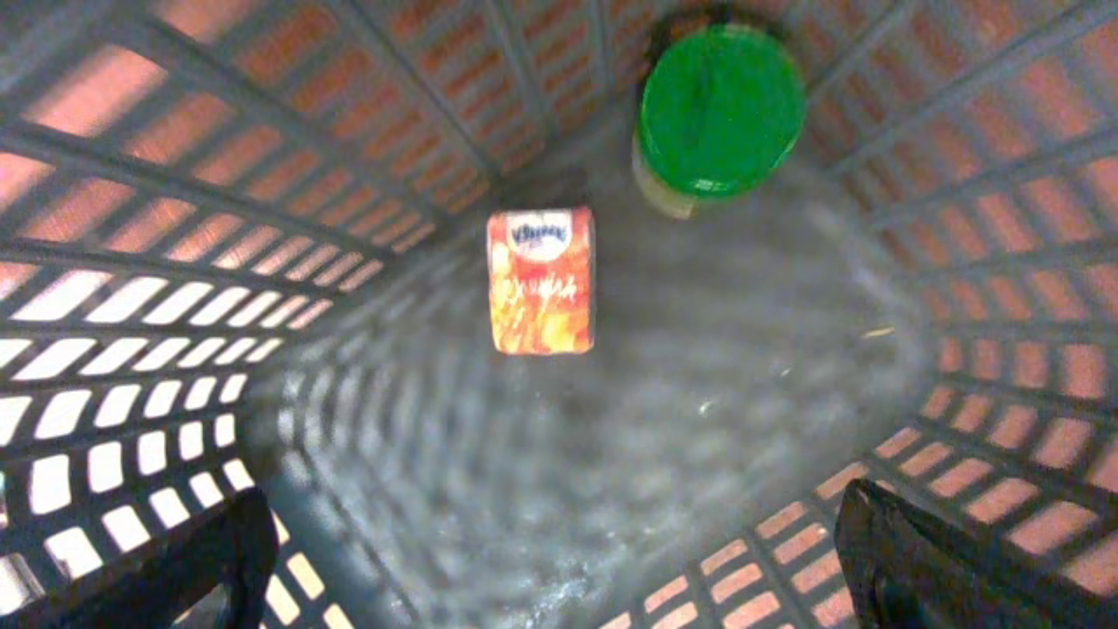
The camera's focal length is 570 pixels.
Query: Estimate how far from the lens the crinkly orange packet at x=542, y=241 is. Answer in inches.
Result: ~11.6 in
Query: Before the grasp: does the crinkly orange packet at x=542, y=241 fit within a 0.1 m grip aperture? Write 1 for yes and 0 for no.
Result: 1
